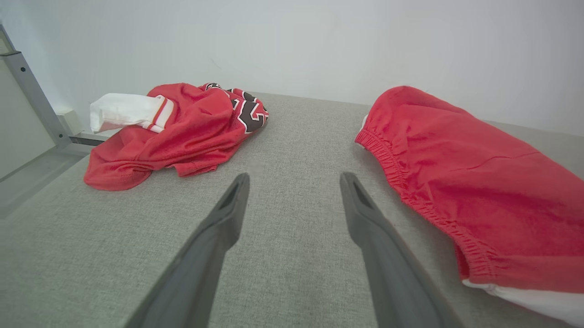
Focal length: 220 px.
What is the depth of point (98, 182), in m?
0.22
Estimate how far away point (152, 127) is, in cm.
25.8
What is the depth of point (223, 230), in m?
0.08
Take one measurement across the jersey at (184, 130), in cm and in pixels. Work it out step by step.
Real span: about 21.6 cm
Edges: (99, 144), (268, 117)
Apparent span = sqrt((268 - 99)^2 + (144 - 117)^2) = 171 px
